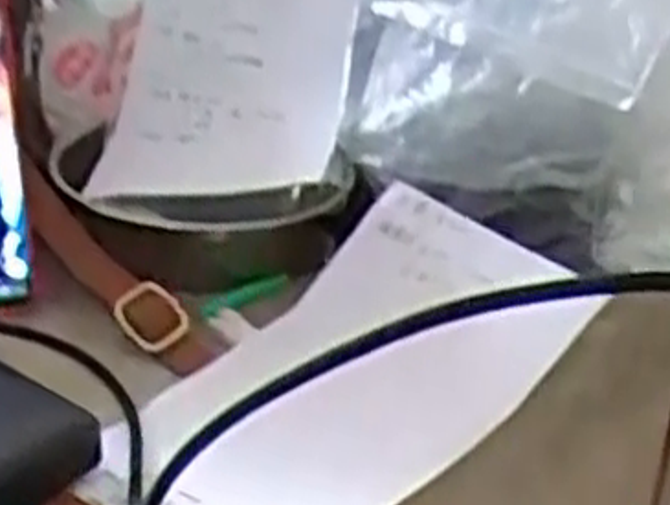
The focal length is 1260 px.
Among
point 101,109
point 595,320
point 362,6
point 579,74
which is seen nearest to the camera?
point 579,74

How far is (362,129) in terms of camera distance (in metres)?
0.668

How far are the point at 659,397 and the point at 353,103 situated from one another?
0.750 feet

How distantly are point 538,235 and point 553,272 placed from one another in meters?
0.038

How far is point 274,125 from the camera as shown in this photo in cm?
70.8

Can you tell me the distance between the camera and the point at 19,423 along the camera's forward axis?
0.501 meters

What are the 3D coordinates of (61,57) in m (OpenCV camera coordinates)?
(-0.161, -0.114, 0.757)

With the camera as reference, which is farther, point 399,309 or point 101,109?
point 101,109

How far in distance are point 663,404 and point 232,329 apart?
0.241 m

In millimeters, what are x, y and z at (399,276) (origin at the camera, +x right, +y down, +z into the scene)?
(32, 12, 635)

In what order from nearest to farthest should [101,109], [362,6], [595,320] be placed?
[595,320]
[362,6]
[101,109]

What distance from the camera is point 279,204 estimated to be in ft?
2.096

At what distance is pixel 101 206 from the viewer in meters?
0.637

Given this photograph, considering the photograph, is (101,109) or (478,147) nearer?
(478,147)

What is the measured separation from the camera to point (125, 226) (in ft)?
2.108

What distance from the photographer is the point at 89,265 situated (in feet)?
2.065

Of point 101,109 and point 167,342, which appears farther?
point 101,109

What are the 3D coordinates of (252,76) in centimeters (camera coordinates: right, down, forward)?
(-4.7, -9.9, 72.3)

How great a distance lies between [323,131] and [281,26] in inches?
3.17

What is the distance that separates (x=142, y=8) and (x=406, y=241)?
21.7cm

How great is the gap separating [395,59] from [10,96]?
0.637ft

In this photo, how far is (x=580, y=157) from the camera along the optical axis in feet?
2.034

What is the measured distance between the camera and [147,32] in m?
0.735
